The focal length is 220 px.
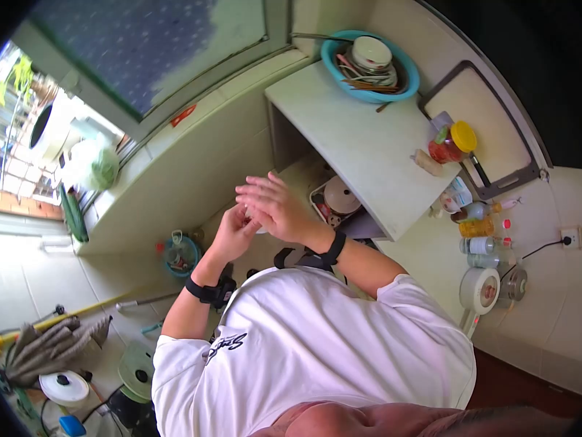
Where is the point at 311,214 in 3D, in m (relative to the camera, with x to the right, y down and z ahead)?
(0.122, -0.027, 1.355)

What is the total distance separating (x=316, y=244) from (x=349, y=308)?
141 millimetres

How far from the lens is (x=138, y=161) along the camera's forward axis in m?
0.563

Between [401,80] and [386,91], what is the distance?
3.29 inches

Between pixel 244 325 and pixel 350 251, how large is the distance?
228 millimetres

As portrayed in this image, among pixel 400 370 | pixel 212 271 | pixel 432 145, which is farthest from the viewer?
pixel 432 145

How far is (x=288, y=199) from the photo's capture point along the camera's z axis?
39.3 centimetres

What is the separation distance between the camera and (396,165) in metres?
0.581

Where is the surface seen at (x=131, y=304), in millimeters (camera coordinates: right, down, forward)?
(-622, 328, 656)

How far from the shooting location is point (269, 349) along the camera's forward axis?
25.3 centimetres

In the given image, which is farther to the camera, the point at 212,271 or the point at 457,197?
the point at 457,197

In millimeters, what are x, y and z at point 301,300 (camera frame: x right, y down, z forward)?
(16, 132, 345)

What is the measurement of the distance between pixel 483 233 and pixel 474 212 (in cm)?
9.9

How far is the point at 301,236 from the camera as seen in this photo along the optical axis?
1.289 feet

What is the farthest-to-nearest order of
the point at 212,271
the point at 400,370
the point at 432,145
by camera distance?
the point at 432,145, the point at 212,271, the point at 400,370

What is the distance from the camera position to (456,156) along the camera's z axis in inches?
19.65

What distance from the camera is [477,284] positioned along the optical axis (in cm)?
58.2

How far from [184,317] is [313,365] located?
24.2 cm

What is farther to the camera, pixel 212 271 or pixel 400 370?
pixel 212 271

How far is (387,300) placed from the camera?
332 mm

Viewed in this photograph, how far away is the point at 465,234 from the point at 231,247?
845mm

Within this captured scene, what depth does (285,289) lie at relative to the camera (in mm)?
384
